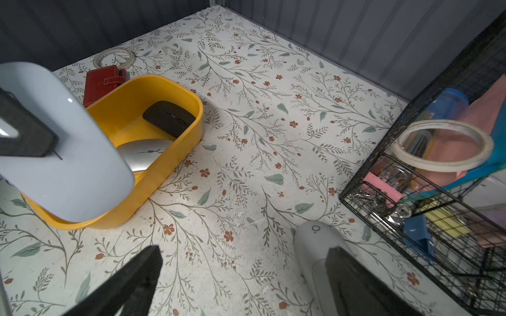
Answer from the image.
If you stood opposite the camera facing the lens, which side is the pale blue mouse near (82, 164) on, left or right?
right
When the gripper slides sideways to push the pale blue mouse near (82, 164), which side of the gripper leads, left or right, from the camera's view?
left
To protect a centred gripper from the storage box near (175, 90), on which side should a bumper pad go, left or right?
left
